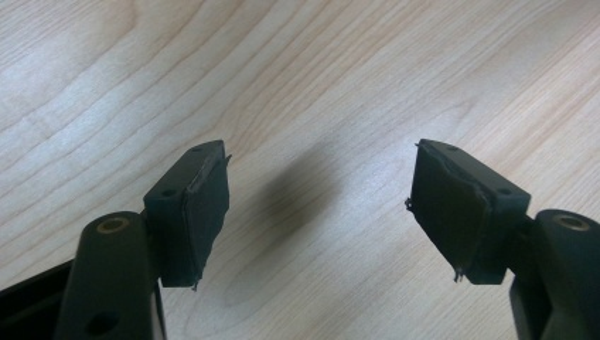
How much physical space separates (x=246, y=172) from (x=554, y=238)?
0.107m

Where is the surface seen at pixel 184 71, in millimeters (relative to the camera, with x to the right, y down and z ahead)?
(-50, -43, 133)

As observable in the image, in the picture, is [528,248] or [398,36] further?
[398,36]

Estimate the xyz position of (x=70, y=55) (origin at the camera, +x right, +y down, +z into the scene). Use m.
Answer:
(-0.095, -0.047, 0.126)

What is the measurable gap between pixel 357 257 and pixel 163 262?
9.3 cm

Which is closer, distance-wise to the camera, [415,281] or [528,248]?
[528,248]

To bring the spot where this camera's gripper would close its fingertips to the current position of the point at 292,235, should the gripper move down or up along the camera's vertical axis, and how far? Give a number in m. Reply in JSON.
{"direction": "down", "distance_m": 0.034}

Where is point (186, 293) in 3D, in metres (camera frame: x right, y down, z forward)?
(-0.049, 0.053, 0.132)

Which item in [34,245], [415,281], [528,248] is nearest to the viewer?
[528,248]

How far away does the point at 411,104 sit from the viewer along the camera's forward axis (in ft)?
0.492

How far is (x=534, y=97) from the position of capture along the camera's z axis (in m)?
0.162

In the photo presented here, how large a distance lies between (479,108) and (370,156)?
64mm

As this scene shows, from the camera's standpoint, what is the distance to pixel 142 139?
0.130m

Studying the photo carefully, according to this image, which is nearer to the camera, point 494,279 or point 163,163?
point 494,279

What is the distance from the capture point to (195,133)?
0.133 m

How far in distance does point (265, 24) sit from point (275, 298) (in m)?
0.124

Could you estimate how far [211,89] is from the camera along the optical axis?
13.5cm

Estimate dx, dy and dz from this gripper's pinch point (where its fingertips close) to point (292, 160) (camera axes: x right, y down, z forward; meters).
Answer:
(-0.008, 0.000, 0.032)

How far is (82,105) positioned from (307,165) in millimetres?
98

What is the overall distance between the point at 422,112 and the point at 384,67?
0.029 m

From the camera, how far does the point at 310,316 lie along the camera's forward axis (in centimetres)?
14.1

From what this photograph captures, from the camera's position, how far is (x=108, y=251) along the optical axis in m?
0.063

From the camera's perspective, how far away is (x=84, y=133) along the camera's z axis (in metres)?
0.126

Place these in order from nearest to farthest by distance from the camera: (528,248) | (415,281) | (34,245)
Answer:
(528,248)
(34,245)
(415,281)

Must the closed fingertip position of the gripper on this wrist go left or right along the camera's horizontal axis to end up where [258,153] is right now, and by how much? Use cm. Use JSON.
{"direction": "left", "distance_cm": 2.3}

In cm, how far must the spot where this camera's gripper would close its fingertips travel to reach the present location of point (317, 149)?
3.5

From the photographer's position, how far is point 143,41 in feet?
0.427
